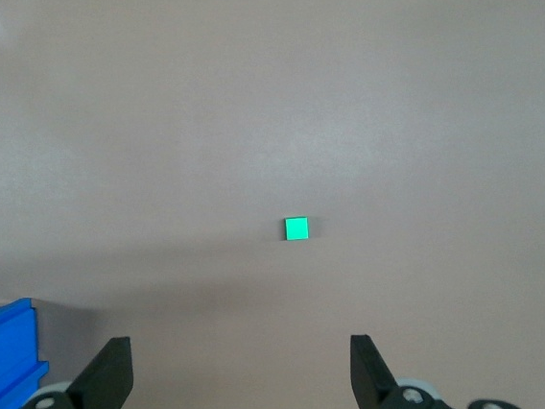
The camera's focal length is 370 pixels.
What's the distance to pixel <527, 371> from the camera position? Reply in plain English.
66.2 cm or so.
Guess how far pixel <413, 187> is from the lens. Reply in plain English.
Close to 64.6 cm.
Pixel <527, 371> is how far from pixel <322, 354>? Reply in plain English.
I'd say 36.6 cm.
Tell me the distance between pixel <386, 45> and pixel <413, 187>. Reply in plain English.
Close to 24.7 cm.
please estimate depth for pixel <322, 354>
Reply in plain English.
Its depth is about 65.9 cm.
Can you tell how far pixel <254, 103> is from the camera? Reply in plain English.
The camera is 63.8 cm from pixel <254, 103>.
